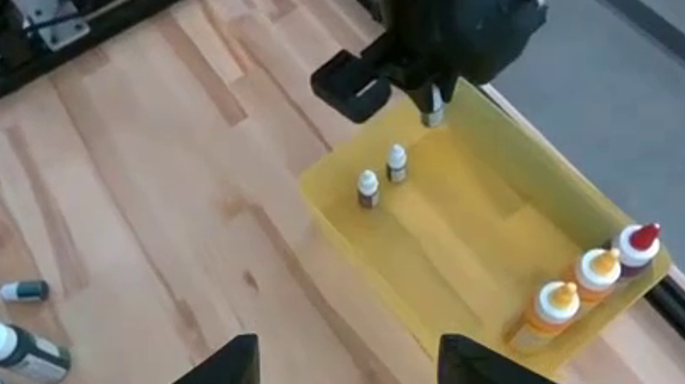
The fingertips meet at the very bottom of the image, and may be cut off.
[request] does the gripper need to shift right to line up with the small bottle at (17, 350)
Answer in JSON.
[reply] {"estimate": false}
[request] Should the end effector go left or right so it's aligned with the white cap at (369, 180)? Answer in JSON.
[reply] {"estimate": "right"}
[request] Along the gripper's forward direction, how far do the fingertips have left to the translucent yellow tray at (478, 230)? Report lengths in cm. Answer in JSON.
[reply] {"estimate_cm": 39.9}
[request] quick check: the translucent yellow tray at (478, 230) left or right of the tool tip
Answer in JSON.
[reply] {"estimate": "right"}
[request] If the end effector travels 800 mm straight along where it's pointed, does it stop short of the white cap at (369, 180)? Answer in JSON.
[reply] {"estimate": false}
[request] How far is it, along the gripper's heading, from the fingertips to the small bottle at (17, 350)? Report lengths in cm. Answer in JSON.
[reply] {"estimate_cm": 28.8}
